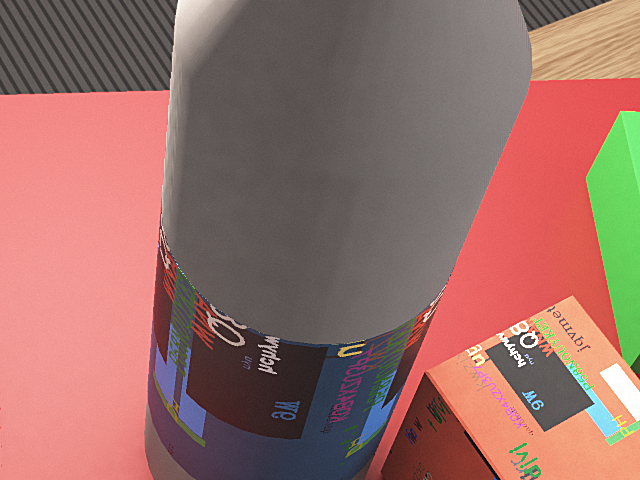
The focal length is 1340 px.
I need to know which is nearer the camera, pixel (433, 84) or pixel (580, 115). pixel (433, 84)
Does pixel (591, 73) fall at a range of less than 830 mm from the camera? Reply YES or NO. NO
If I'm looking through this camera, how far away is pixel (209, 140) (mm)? about 316 mm
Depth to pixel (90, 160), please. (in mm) about 578 mm
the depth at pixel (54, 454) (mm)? about 502 mm
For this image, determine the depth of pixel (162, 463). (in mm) about 480 mm
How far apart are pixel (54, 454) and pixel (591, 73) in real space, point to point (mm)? about 913 mm
